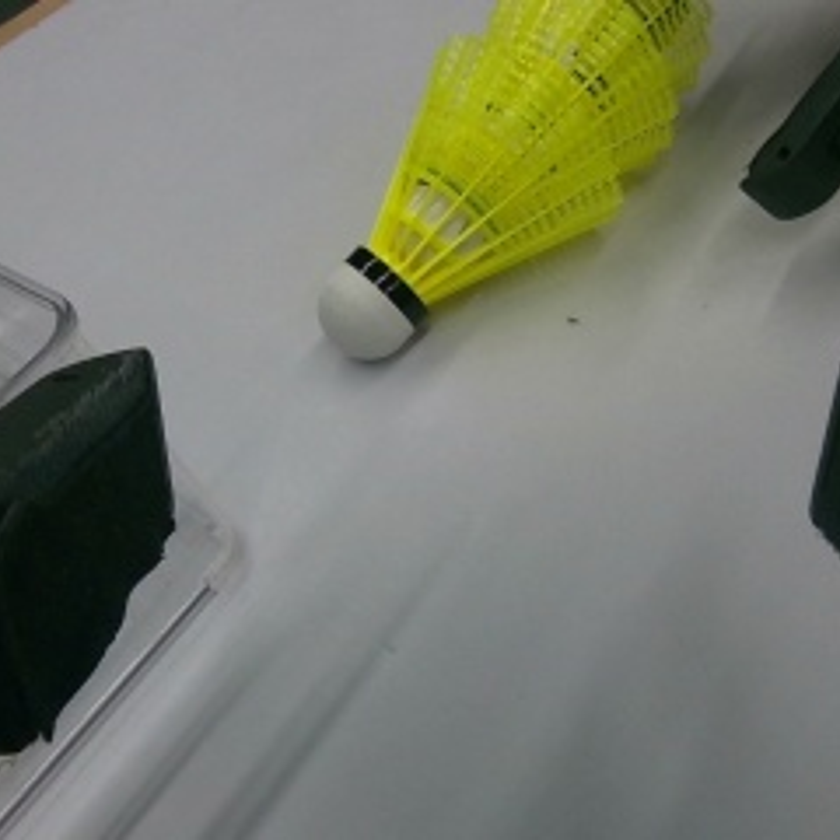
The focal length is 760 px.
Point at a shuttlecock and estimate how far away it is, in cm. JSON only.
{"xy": [551, 96], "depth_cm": 20.3}
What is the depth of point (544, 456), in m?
0.183
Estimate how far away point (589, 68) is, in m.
0.204
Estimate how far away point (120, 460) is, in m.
0.086
